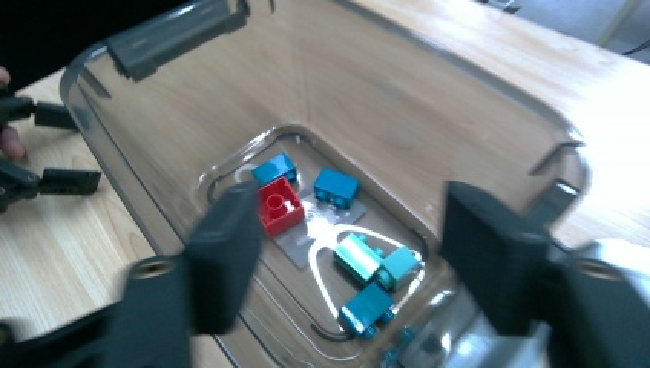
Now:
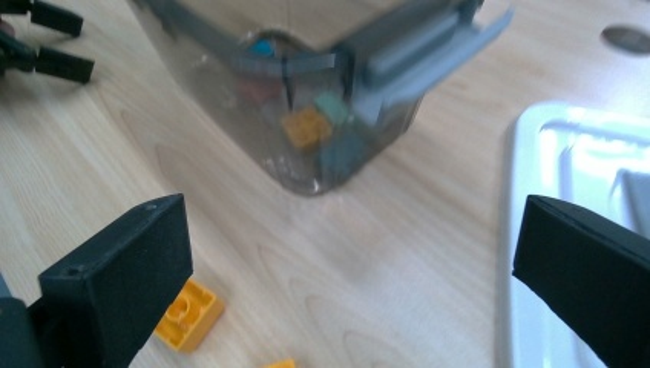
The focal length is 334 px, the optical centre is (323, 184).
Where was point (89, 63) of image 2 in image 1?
[96, 174]
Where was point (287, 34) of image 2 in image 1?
[306, 129]
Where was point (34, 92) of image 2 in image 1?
[40, 208]
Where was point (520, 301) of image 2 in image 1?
out of view
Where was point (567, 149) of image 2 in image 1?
hidden
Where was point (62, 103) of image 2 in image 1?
[67, 220]
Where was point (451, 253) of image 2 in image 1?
out of view
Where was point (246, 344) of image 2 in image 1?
out of view
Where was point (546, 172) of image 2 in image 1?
hidden
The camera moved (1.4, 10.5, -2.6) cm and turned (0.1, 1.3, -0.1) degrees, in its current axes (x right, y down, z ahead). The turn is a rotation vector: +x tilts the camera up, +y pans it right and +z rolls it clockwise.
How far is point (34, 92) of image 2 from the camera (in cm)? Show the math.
Same point in image 1: (40, 208)
Lens distortion: small
With the camera's turn undone = (40, 208) rotated by (-0.1, -1.3, 0.1) degrees = (27, 209)
Parallax in y = 209 − 92 = 117 px
Pixels from centre = 209 − 184 = 25 px
Depth = (focal length × move down − pixels from centre × move ahead) ÷ parallax = (334 × 10.5 − 25 × (-2.6)) ÷ 117 = (3507 − (-65)) ÷ 117 = 3572 ÷ 117 = 30.5 cm
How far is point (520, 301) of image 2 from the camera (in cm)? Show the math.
Same point in image 1: out of view, so can't triangulate
Depth ≈ 18.3 cm
